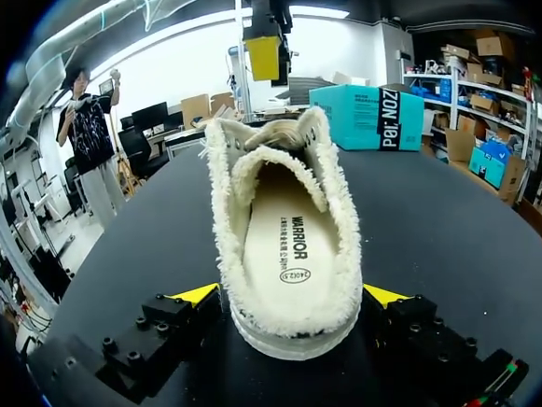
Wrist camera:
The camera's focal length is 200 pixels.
> What depth does the camera see the shoebox at pixel [377, 114] at? Use inches. Tell me briefly.
Maybe 13.4 in.
> What depth does the camera see the surface at [166, 93] at? Use inches. Tell me briefly.
Maybe 95.3 in.
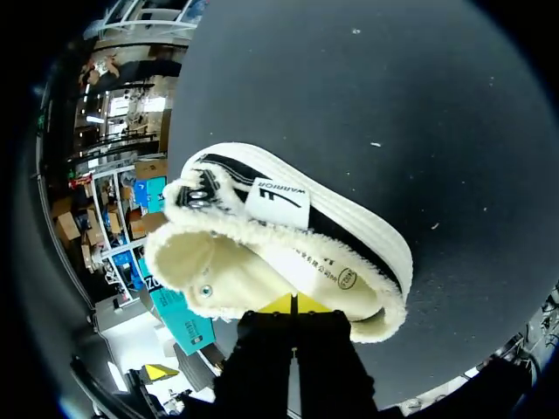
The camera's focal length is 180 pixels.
> What depth does the camera see the surface at [365, 258] at? Use inches. Tell me briefly.
Maybe 3.4 in.
> What depth does the camera see the surface at [292, 375] at? Use inches. Tell me briefly.
Maybe 10.5 in.
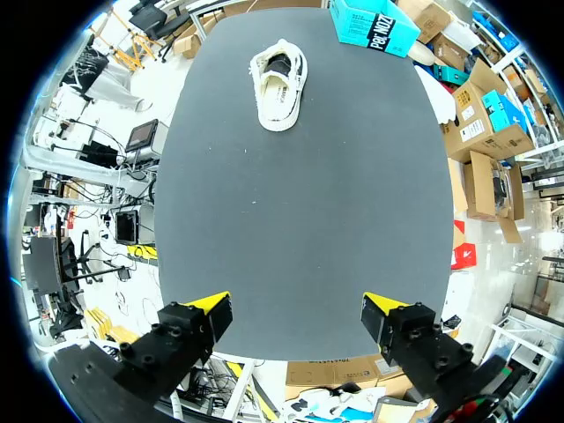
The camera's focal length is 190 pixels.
> What depth does the camera see the surface at [400, 109] at? Use inches. Tell me briefly.
Maybe 12.8 in.
> What depth does the camera see the surface at [174, 153] at? Use inches. Tell me briefly.
Maybe 13.2 in.
